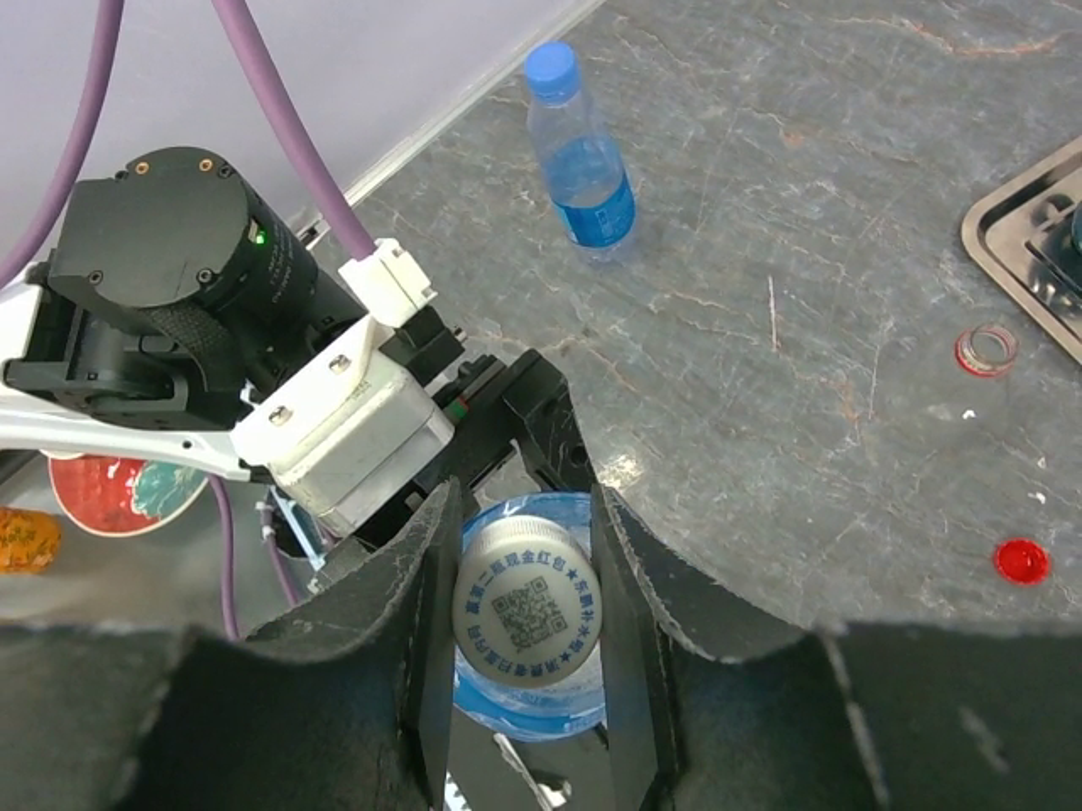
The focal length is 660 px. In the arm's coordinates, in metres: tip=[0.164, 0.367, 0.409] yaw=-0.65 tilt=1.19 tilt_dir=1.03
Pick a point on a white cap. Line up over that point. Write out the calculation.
White cap: at (528, 595)
Going straight down, the gripper lands at: (665, 585)
Error right in the picture ≈ 0.008 m, after correcting for the viewing angle (in raw pixels, the point is left of the landing spot)
Error up in the picture ≈ -0.022 m
Picture right, in the arm's axes = (cos(yaw), sin(yaw)) = (cos(-0.65), sin(-0.65)) = (0.796, -0.605)
Picture up, in the arm's axes = (-sin(yaw), cos(yaw)) = (0.605, 0.796)
Move = error right × picture right + error up × picture up = 0.008 × (0.796, -0.605) + (-0.022) × (0.605, 0.796) = (-0.007, -0.022) m
Target = tip + move = (0.164, 0.367) + (-0.007, -0.022) = (0.157, 0.345) m
Distance to move = √((-0.007)² + (-0.022)²) = 0.023 m
Already lined up (within 0.02 m)? 0.023 ≥ 0.02, so no
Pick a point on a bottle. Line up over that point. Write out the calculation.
Bottle: at (577, 151)
Going straight down, the gripper lands at: (665, 585)
Error right in the picture ≈ -0.029 m
Error up in the picture ≈ 0.283 m
Picture right, in the arm's axes = (cos(yaw), sin(yaw)) = (cos(-0.65), sin(-0.65)) = (0.796, -0.605)
Picture up, in the arm's axes = (-sin(yaw), cos(yaw)) = (0.605, 0.796)
Move = error right × picture right + error up × picture up = -0.029 × (0.796, -0.605) + 0.283 × (0.605, 0.796) = (0.148, 0.243) m
Target = tip + move = (0.164, 0.367) + (0.148, 0.243) = (0.312, 0.610) m
Distance to move = √(0.148² + 0.243²) = 0.285 m
Already lined up (within 0.02 m)? 0.285 ≥ 0.02, so no
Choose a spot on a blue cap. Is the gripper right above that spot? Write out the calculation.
Blue cap: at (553, 80)
Going straight down, the gripper lands at: (665, 585)
Error right in the picture ≈ -0.031 m
Error up in the picture ≈ 0.285 m
Picture right, in the arm's axes = (cos(yaw), sin(yaw)) = (cos(-0.65), sin(-0.65)) = (0.796, -0.605)
Picture up, in the arm's axes = (-sin(yaw), cos(yaw)) = (0.605, 0.796)
Move = error right × picture right + error up × picture up = -0.031 × (0.796, -0.605) + 0.285 × (0.605, 0.796) = (0.148, 0.246) m
Target = tip + move = (0.164, 0.367) + (0.148, 0.246) = (0.312, 0.613) m
Distance to move = √(0.148² + 0.246²) = 0.287 m
Lined up (within 0.02 m)? 0.287 ≥ 0.02, so no
